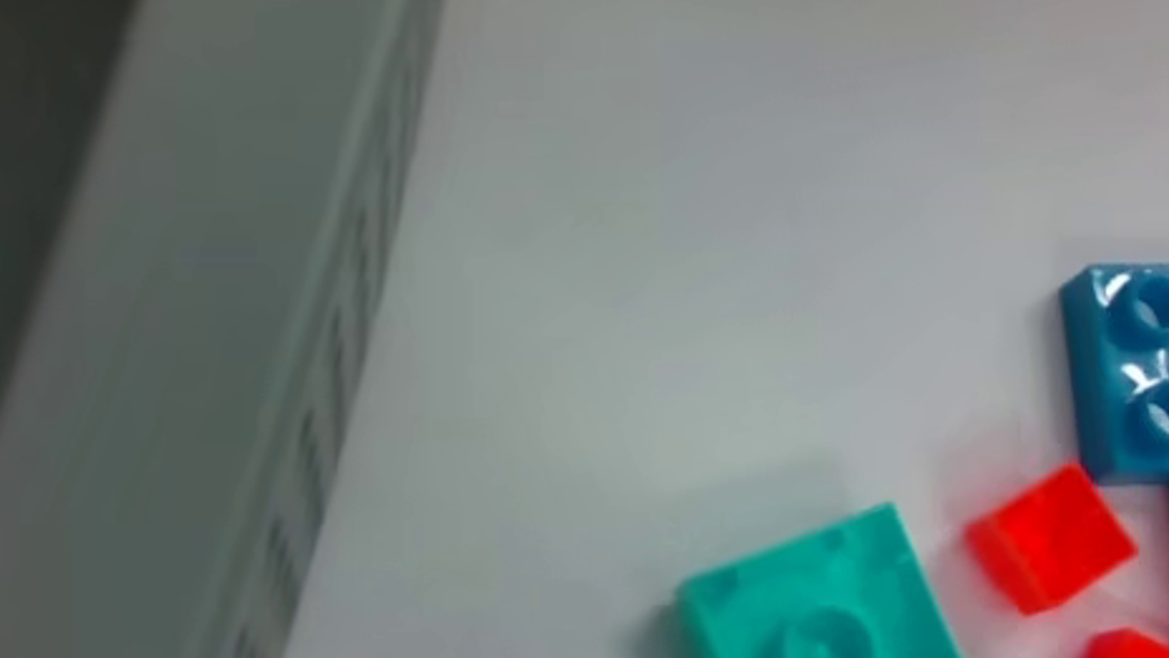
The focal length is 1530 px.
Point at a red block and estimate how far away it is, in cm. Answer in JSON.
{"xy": [1056, 535], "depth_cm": 21.1}
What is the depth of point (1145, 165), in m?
0.235
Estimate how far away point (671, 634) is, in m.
0.215
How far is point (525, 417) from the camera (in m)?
0.220
